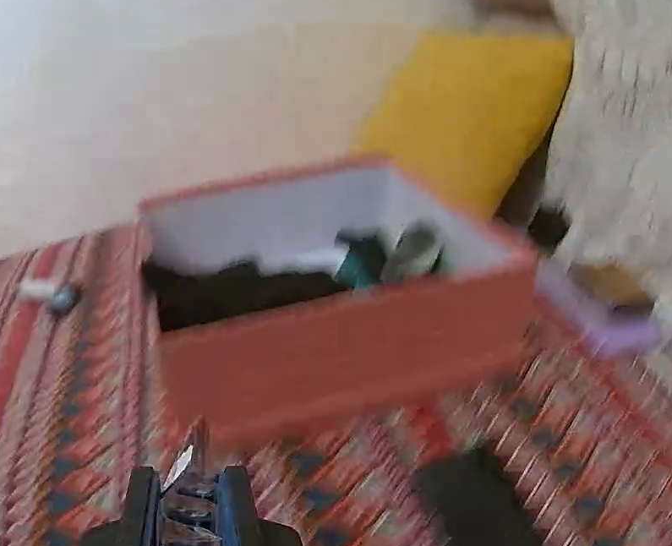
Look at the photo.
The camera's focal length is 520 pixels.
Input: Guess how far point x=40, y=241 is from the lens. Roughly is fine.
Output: 0.91 meters
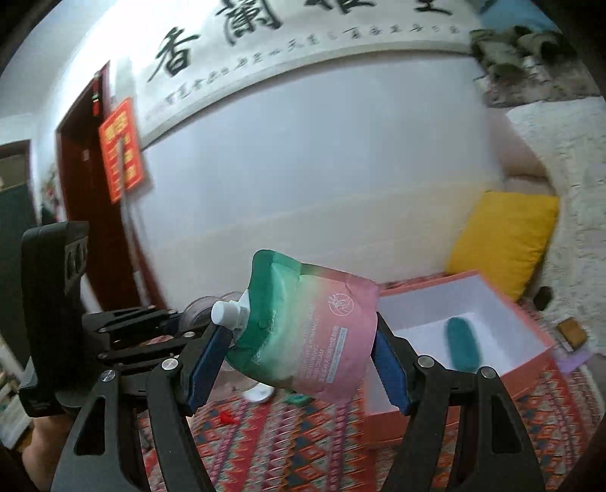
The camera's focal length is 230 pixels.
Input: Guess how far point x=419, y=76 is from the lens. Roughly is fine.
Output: 0.57 meters
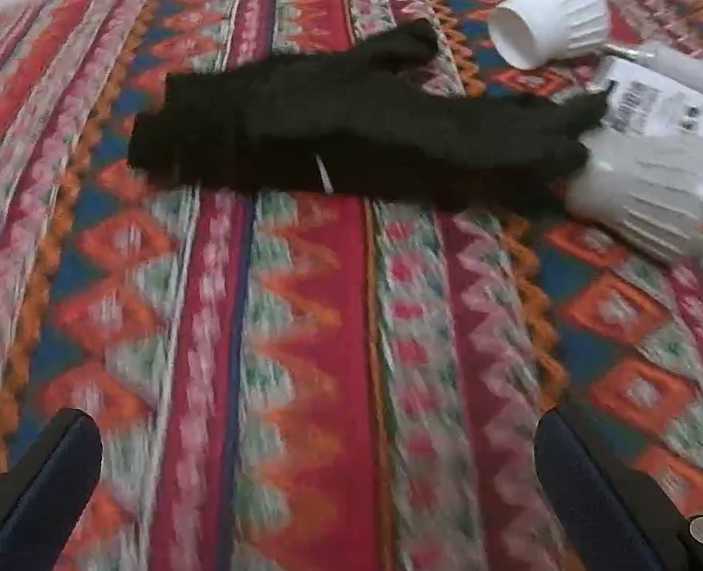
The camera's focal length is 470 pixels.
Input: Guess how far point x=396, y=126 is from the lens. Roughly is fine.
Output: 0.22 meters
